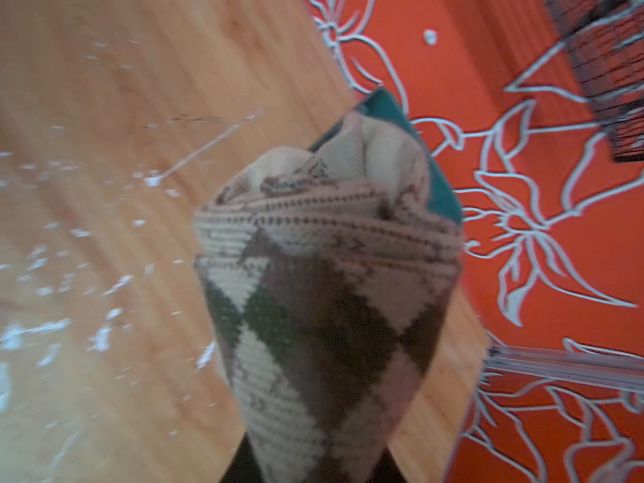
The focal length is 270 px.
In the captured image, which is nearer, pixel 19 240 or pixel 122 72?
pixel 19 240

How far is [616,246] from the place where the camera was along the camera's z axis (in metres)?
0.390

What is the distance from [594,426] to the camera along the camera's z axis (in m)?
0.438

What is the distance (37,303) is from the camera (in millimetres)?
208

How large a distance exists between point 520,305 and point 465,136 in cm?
32.0

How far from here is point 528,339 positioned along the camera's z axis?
552 millimetres

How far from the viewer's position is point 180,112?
0.981ft

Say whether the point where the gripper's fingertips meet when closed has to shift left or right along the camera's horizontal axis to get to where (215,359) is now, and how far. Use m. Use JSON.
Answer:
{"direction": "left", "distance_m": 0.105}

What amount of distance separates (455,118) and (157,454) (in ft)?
1.758

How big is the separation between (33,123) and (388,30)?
0.458 m

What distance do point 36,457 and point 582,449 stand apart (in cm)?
65.3

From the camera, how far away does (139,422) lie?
0.232 m

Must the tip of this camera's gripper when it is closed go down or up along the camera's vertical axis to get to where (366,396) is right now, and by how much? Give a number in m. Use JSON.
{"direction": "up", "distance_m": 0.018}

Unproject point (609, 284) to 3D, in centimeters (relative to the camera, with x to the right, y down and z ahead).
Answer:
(42.7, 6.0, 42.0)

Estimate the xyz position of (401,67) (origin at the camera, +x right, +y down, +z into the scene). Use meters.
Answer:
(0.127, -0.265, 0.437)

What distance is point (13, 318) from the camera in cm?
19.9

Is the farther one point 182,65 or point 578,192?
point 578,192

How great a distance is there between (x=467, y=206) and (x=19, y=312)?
1.900 ft

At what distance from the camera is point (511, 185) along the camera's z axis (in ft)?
1.409

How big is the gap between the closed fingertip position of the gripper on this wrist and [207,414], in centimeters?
22.6

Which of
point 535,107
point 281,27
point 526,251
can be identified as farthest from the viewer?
point 526,251

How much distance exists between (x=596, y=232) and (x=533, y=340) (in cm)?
24.7

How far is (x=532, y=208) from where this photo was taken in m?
0.429

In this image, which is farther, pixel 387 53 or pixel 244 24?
pixel 387 53

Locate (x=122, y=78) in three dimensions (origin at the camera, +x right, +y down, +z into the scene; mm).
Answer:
(-208, -160, 272)

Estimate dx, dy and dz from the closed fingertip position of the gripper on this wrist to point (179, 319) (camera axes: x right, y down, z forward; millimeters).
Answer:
(-135, 23, 167)

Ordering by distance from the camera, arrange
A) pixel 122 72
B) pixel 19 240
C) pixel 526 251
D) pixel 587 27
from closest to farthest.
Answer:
pixel 19 240, pixel 122 72, pixel 587 27, pixel 526 251
